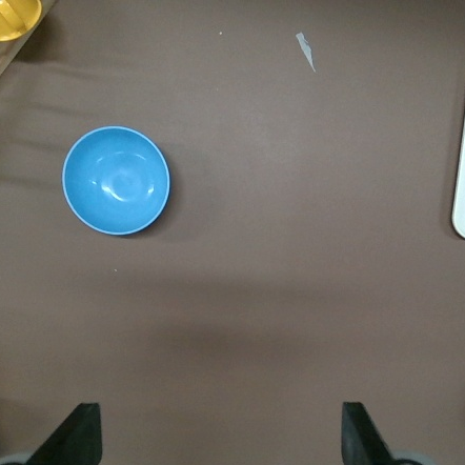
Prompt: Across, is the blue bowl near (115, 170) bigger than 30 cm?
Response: No

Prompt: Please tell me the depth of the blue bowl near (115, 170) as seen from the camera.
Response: That's 21.4 in.

